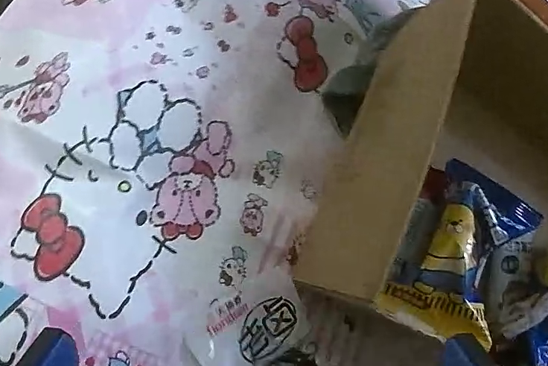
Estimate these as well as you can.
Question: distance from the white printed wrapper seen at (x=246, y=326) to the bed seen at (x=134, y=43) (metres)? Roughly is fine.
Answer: Around 0.18 metres.

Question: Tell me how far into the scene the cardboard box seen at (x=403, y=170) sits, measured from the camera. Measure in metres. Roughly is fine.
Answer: I'd estimate 0.19 metres.

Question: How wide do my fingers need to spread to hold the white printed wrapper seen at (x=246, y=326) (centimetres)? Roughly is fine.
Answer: It measures about 4 centimetres.

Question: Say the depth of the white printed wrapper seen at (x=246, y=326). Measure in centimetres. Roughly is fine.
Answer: Roughly 24 centimetres from the viewpoint.

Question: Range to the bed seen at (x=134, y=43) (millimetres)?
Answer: Depth: 270 millimetres.

